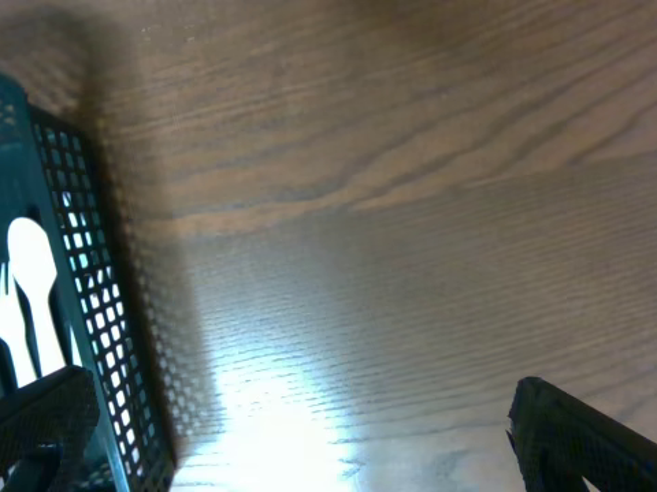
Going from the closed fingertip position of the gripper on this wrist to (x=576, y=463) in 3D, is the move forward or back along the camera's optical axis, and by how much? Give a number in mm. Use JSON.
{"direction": "back", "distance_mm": 18}

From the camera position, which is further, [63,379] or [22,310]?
[22,310]

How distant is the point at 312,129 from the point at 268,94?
3.7 cm

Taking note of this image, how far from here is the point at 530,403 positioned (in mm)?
90

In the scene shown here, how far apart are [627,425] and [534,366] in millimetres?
76

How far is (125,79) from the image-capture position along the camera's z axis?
0.952 ft

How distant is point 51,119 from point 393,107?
0.208 metres

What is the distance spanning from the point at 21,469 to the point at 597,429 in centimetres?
9.7

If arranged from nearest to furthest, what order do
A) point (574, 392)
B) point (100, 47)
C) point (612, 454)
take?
point (612, 454), point (100, 47), point (574, 392)

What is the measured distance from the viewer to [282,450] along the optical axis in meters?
0.319

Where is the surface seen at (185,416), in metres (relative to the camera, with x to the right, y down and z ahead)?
(-0.104, 0.124, 0.316)

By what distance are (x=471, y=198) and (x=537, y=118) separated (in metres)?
0.065

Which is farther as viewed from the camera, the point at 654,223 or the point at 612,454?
the point at 654,223

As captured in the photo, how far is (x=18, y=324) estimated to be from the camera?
29.6cm

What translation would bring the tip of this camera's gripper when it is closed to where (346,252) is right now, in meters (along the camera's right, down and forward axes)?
(0.018, -0.030, 0.208)

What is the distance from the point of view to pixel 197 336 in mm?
310

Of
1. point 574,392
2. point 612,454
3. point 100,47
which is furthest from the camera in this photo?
point 574,392

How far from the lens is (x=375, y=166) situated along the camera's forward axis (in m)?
0.296

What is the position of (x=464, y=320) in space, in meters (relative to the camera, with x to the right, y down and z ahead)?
(0.092, 0.051, 0.308)

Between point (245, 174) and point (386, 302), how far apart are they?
13.0 centimetres

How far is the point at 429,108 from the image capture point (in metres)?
0.292

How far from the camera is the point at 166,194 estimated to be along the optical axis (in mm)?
299

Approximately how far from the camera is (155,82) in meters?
0.290

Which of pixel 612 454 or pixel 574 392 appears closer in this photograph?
pixel 612 454

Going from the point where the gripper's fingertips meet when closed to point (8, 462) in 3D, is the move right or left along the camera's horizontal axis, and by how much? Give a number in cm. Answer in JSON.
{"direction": "left", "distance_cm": 4.4}

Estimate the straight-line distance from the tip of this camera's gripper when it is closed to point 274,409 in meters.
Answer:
0.238

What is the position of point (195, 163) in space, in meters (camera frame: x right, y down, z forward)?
(-0.091, -0.056, 0.296)
